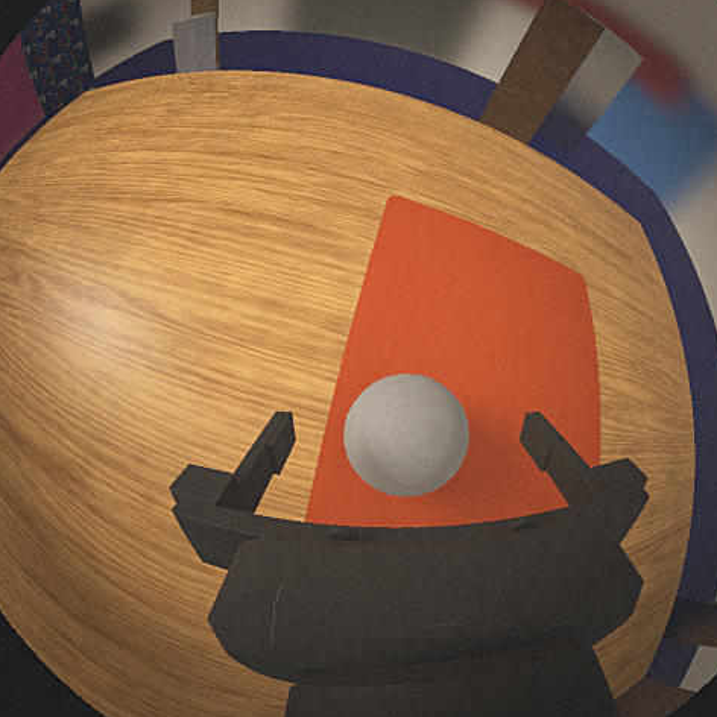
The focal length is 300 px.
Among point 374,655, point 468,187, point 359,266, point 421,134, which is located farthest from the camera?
point 421,134

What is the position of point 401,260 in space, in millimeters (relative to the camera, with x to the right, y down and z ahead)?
(35, -80, 229)

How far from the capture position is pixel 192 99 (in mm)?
279

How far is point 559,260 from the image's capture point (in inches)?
10.68

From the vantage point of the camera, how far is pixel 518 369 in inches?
8.48

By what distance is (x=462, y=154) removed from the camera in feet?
1.005

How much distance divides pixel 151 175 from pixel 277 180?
15.4cm

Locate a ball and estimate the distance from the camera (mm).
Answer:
(406, 435), 122 mm

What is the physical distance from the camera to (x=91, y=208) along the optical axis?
20.0cm

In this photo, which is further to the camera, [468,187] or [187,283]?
[468,187]

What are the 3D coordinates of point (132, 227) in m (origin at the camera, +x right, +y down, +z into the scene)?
(-0.216, -0.115, 0.202)

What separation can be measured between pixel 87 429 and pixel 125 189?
246mm

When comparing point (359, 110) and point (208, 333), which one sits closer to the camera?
point (208, 333)

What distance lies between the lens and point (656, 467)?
209 millimetres

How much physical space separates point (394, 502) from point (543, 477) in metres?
0.124

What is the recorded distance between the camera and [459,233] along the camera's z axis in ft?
0.825

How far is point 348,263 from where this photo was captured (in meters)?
0.222

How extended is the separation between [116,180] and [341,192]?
27.4 cm
